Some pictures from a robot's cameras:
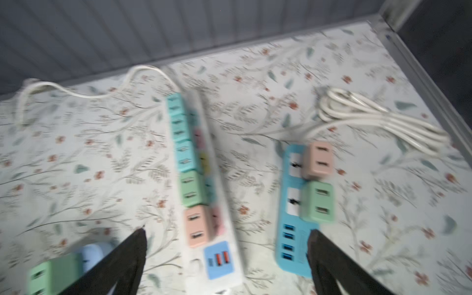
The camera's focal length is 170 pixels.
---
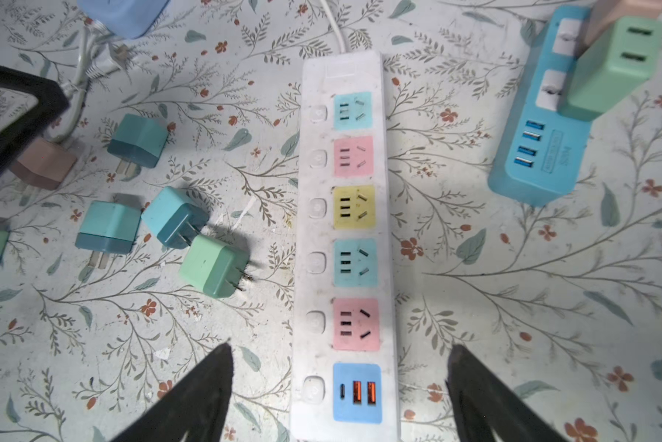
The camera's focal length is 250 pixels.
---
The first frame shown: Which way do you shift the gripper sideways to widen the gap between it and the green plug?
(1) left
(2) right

(1)

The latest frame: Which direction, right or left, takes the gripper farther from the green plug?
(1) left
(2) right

(2)

